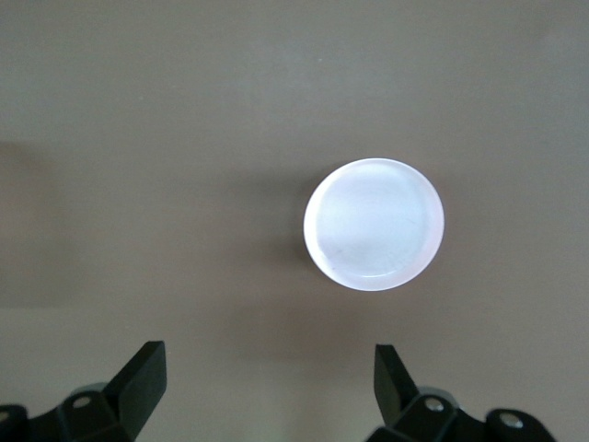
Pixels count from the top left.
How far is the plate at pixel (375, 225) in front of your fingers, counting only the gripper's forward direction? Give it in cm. 33 centimeters.
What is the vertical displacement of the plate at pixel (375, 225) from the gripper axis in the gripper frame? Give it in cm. Up: 2 centimeters.
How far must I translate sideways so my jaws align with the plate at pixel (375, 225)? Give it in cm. Right: 12 centimeters.
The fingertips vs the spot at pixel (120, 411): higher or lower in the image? Higher.
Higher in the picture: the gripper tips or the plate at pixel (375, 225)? The plate at pixel (375, 225).
